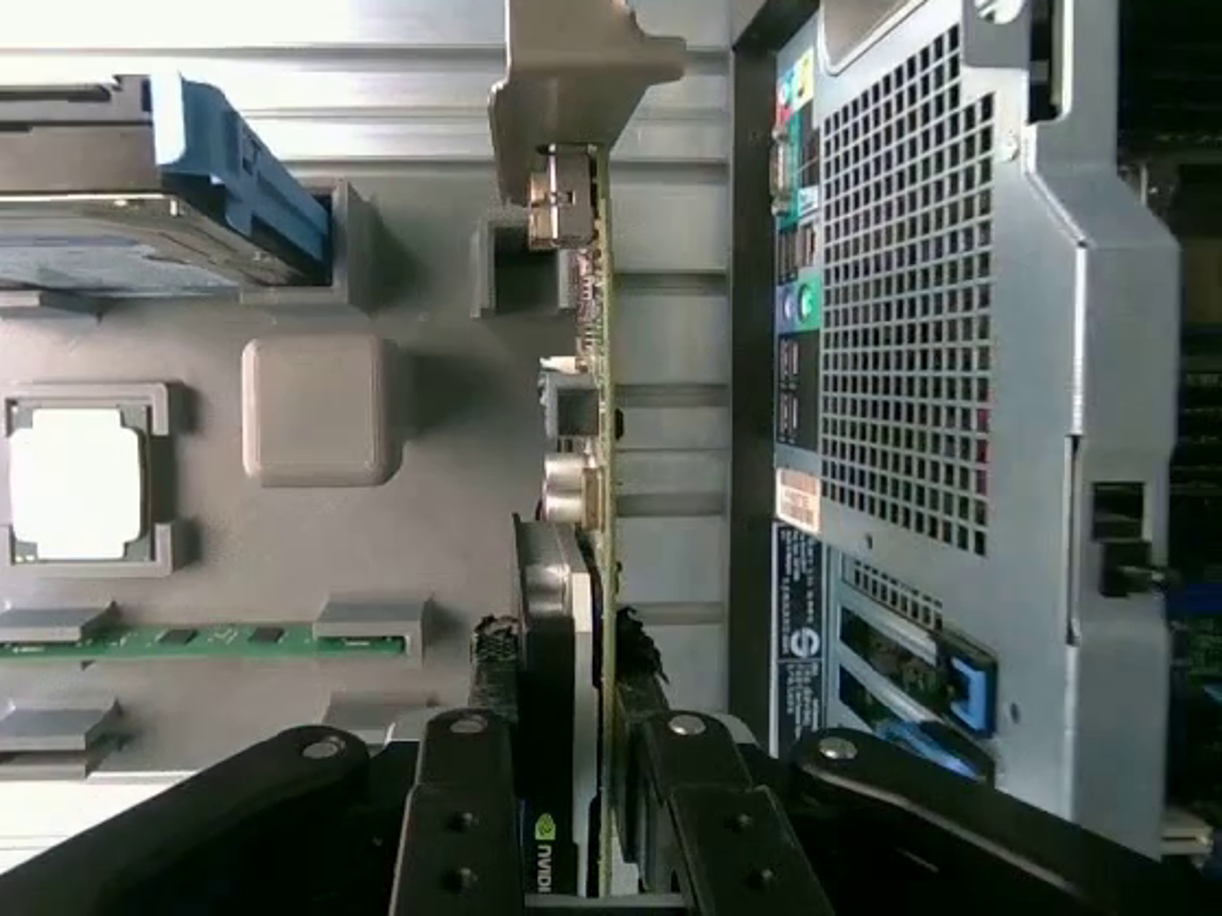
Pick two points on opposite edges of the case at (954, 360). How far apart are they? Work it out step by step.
Real span ≈ 16.4 cm
Edges: (736, 360), (1206, 361)
Span in the image = √((1206 - 736)² + (361 - 360)²) = 470 px
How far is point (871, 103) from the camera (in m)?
0.22
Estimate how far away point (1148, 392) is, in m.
0.14
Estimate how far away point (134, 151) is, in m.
0.15
